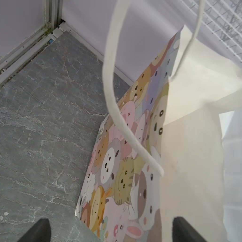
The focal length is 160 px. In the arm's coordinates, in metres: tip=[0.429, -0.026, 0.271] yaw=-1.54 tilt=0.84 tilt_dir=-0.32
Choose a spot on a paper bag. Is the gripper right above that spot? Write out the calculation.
Paper bag: pixel (194, 170)
Spot straight below the gripper: (60, 202)
Gap right in the image: about 0.172 m
Gap up in the image: about 0.048 m
Image right, in the arm's axes = (cos(yaw), sin(yaw)) = (cos(-1.54), sin(-1.54)) = (0.031, -1.000)
Image up, in the arm's axes = (-sin(yaw), cos(yaw)) = (1.000, 0.031)
Move = gap right * image right + gap up * image up = 0.172 * (0.031, -1.000) + 0.048 * (1.000, 0.031) = (0.053, -0.171) m
New position = tip + move = (0.429, -0.026) + (0.053, -0.171) = (0.482, -0.197) m
Length of the move = sqrt(0.053^2 + (-0.171)^2) = 0.179 m
Lined up (within 0.02 m)? 0.179 >= 0.02, so no
